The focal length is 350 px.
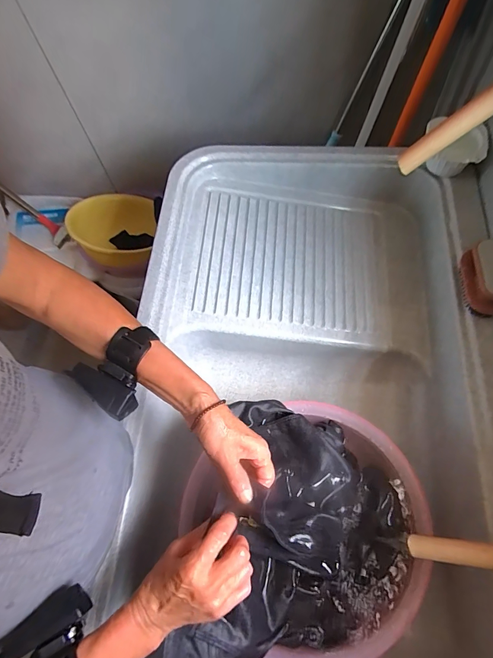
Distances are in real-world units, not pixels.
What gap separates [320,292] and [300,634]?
52.7 cm

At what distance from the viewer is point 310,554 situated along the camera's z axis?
40.3 cm

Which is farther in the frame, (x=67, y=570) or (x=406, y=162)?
(x=406, y=162)

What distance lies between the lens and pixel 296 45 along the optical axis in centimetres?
101.8

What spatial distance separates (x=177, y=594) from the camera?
0.287m

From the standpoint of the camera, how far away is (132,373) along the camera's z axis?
36.5 centimetres

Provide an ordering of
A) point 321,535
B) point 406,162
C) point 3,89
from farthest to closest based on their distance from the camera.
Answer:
1. point 3,89
2. point 406,162
3. point 321,535

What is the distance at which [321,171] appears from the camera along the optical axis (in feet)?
2.375

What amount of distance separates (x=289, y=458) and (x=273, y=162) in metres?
0.558

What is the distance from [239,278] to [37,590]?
513 millimetres

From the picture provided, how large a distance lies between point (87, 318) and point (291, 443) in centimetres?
31.9

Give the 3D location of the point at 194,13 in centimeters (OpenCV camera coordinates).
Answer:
(-13.2, -81.6, 105.8)

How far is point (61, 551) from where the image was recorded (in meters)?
0.313

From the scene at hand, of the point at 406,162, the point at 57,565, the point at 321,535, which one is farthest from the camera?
the point at 406,162

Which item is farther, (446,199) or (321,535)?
(446,199)

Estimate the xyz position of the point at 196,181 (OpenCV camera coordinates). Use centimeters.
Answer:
(-9.3, -27.2, 71.8)

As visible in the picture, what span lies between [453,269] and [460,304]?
0.236 ft

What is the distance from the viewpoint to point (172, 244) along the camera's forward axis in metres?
0.636

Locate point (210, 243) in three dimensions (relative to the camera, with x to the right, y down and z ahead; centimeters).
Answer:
(-6.5, -15.0, 67.9)

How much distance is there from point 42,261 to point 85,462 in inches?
7.96

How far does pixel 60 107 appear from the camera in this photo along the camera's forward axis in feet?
3.425

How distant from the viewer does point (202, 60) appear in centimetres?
117.5

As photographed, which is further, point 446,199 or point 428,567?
point 446,199
